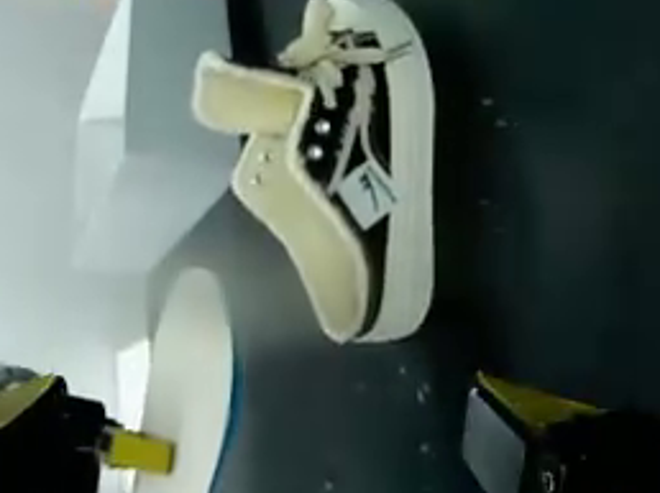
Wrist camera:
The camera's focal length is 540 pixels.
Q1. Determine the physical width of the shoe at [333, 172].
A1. roughly 0.134 m

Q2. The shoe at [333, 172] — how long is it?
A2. Approximately 0.198 m.

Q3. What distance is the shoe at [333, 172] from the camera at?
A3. 0.328 m, roughly.

